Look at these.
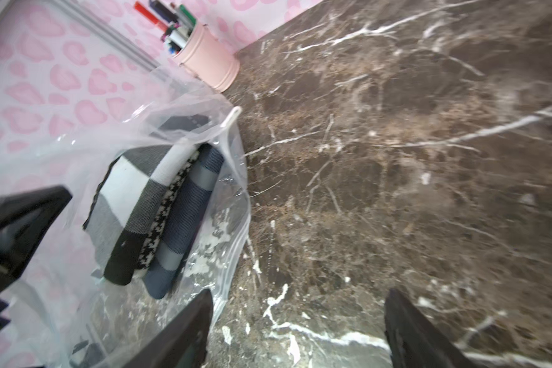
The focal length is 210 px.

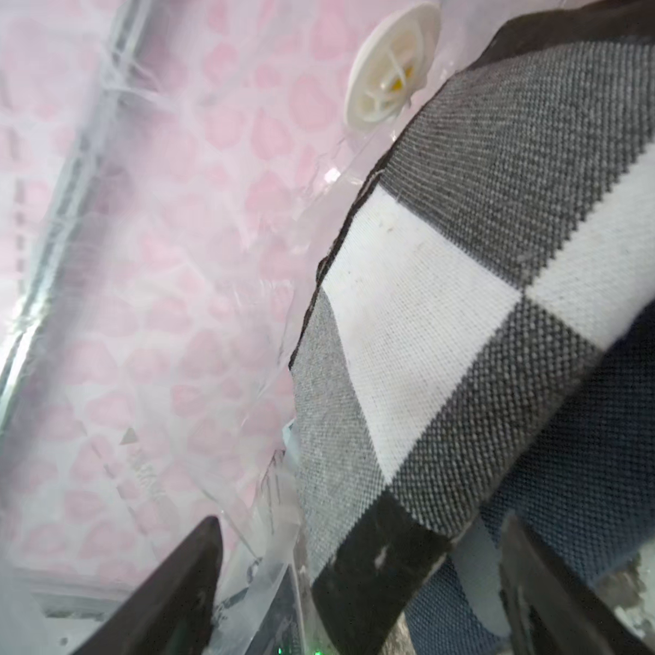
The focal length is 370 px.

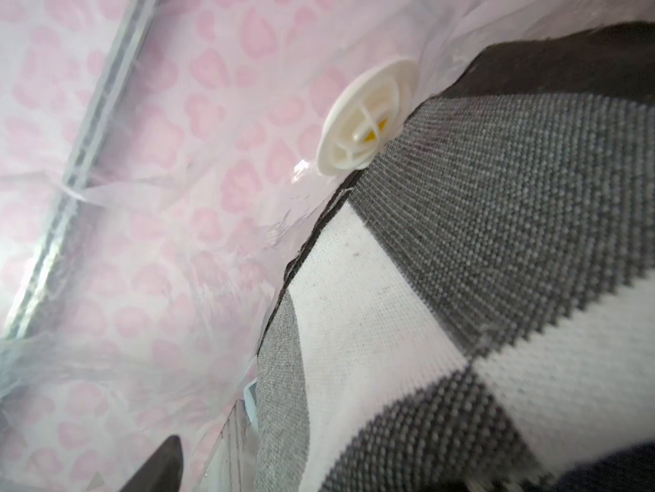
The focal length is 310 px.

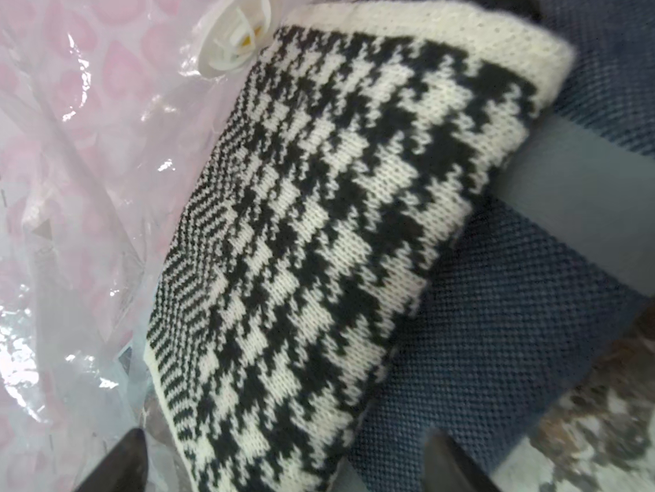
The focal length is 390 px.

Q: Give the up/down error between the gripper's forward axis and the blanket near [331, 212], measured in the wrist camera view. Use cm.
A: Up 3.1 cm
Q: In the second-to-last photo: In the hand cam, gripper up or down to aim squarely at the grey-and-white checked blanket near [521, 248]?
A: Up
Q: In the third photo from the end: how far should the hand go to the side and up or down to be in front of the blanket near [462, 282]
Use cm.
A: Right 3.7 cm, then up 4.2 cm
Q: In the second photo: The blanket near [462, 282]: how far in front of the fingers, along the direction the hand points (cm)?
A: Around 6.6 cm
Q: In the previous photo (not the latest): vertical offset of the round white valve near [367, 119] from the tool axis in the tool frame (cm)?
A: Up 8.5 cm
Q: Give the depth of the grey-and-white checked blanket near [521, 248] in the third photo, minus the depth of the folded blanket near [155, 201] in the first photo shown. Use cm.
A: -22.7 cm
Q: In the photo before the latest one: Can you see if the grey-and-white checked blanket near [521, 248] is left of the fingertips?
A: No
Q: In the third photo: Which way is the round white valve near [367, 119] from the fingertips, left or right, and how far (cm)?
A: Right 2.9 cm
